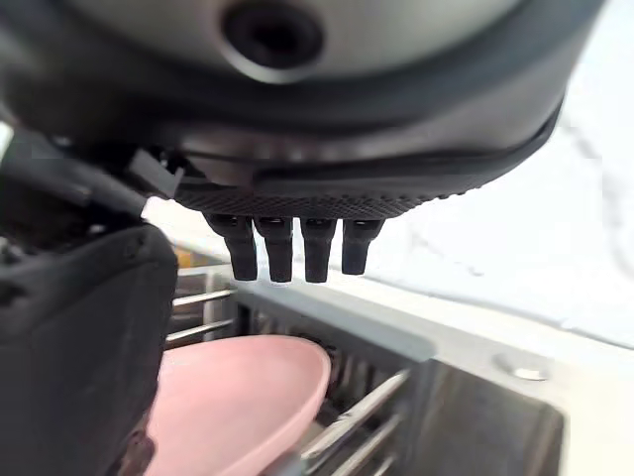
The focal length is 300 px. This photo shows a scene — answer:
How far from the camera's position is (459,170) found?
0.203 ft

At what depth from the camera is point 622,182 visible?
8.78 inches

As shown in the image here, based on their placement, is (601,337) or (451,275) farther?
(451,275)

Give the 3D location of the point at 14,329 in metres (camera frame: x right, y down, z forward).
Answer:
(-0.043, 0.011, 0.042)

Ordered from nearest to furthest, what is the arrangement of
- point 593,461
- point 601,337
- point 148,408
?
point 148,408, point 593,461, point 601,337

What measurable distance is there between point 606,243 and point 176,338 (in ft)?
1.209

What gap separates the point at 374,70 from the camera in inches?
1.76

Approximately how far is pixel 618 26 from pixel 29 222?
350 millimetres

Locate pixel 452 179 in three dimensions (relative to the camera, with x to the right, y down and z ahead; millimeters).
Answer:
(29, -15, 64)

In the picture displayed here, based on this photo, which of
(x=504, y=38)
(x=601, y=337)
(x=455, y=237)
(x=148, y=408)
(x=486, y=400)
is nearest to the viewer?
(x=504, y=38)

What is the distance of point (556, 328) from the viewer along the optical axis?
0.770ft

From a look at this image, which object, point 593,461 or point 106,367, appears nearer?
point 106,367

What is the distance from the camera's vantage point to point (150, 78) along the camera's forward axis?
4.4 centimetres

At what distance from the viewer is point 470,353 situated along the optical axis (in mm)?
174

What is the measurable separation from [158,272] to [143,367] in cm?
2.1

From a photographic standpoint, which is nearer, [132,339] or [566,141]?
[132,339]

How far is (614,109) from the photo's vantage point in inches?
8.61

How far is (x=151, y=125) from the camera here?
5.0 cm

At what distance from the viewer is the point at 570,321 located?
0.232 meters

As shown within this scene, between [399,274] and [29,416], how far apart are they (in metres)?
0.346

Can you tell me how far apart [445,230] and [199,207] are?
0.992 feet

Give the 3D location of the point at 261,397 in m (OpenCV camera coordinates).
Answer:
(-0.040, 0.109, 0.220)

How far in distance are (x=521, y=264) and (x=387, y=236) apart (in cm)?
15.0
